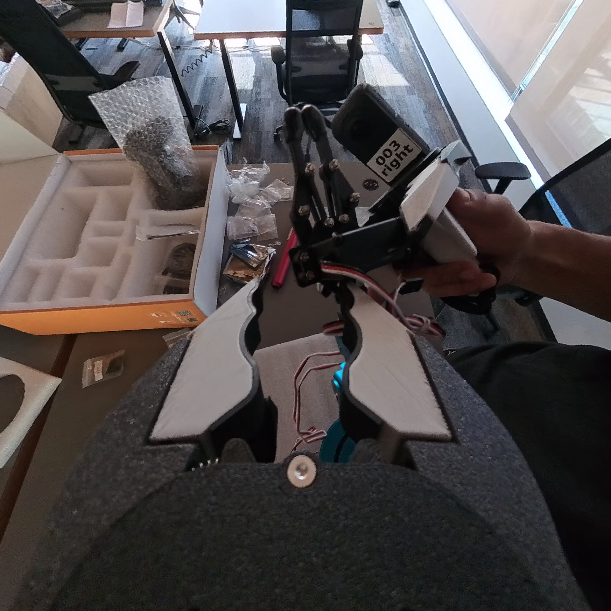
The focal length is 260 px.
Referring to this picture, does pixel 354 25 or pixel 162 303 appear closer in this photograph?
pixel 162 303

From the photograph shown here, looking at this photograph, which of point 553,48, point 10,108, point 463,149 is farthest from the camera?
point 10,108

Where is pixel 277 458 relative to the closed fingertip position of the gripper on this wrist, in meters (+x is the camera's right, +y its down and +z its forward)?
(-0.037, 0.214, 0.181)

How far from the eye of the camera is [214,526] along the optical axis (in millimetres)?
44

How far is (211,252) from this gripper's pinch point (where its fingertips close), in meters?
0.312

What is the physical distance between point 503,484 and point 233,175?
60.9 centimetres

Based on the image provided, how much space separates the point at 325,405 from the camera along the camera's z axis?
361 millimetres

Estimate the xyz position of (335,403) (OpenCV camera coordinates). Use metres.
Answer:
(0.043, 0.139, 0.362)

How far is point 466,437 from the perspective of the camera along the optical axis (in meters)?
0.062

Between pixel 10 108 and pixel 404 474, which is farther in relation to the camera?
pixel 10 108

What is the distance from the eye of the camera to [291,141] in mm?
132

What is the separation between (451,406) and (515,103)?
264.1cm

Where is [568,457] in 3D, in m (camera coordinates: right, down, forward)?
(0.226, 0.130, 0.220)

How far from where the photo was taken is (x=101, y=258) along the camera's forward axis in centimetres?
40.5

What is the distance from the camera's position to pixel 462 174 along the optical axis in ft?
6.977

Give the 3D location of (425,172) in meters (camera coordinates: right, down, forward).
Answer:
(0.075, -0.083, 0.160)

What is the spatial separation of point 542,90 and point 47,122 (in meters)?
3.745

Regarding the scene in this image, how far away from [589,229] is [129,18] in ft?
9.260

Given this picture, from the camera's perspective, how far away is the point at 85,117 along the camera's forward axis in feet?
5.940

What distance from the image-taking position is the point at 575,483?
0.209 meters

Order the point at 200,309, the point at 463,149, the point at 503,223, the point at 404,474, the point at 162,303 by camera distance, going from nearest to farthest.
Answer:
1. the point at 404,474
2. the point at 463,149
3. the point at 503,223
4. the point at 162,303
5. the point at 200,309

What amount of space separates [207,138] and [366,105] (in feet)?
8.731

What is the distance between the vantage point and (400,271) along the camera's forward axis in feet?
0.724

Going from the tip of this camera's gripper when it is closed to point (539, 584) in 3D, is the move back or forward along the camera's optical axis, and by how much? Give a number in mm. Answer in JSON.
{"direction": "back", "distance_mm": 112}

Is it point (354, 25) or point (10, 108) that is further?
point (10, 108)

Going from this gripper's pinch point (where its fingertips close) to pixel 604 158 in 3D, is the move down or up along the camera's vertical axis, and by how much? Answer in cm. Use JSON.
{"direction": "up", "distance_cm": 57.1}

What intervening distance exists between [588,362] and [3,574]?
664 millimetres
